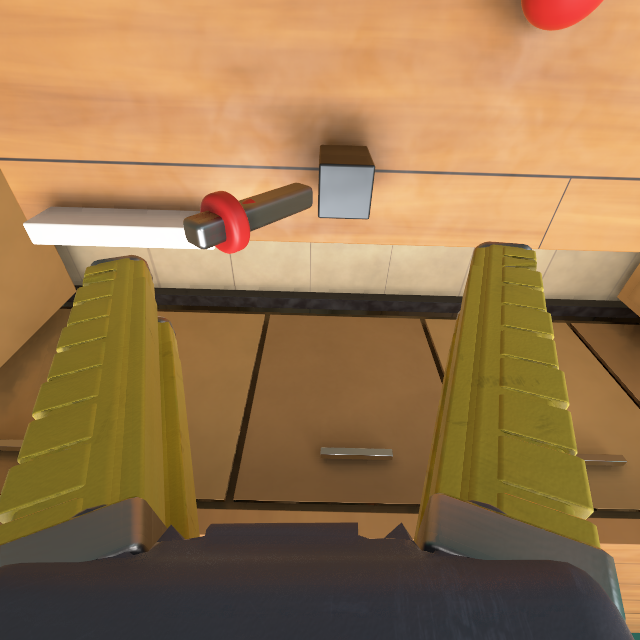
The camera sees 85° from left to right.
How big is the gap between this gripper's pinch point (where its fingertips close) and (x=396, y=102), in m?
0.211

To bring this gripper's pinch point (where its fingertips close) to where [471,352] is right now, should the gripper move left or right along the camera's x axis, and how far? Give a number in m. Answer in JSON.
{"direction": "right", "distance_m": 0.041}

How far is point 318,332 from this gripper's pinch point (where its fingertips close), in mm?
1129

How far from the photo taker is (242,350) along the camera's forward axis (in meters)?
1.190

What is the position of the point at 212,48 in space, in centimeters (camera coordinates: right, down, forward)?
(-7.8, -19.6, 25.2)

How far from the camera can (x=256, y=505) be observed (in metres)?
0.821

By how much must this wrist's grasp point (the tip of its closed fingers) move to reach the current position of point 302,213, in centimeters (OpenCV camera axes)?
(-1.3, -8.9, 18.1)

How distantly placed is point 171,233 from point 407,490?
2.596 feet

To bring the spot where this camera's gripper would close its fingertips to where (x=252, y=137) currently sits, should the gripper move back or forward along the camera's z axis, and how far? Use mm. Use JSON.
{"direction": "forward", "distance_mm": 142}

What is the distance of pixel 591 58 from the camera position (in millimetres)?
253

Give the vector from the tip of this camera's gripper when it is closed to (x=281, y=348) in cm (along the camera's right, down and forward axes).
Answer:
(-12.9, 10.9, 105.6)

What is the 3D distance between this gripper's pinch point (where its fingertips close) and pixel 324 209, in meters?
0.138

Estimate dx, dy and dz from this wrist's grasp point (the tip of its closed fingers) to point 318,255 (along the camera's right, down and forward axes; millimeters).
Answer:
(-2, -230, 1156)

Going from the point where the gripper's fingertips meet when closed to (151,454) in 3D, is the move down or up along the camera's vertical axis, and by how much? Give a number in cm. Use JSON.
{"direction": "down", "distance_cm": 3.9}

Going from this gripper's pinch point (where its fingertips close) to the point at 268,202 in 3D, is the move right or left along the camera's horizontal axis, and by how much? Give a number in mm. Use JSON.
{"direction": "left", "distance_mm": 28}

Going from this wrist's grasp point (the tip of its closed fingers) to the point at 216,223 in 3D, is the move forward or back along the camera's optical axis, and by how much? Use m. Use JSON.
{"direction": "forward", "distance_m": 0.048}

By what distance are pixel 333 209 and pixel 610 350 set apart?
1.426 m

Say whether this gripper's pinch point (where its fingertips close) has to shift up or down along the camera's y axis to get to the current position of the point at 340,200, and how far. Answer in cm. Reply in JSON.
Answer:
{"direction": "up", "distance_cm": 7.8}

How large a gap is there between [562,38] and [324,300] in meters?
1.139

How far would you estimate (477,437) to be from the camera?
6.6 centimetres
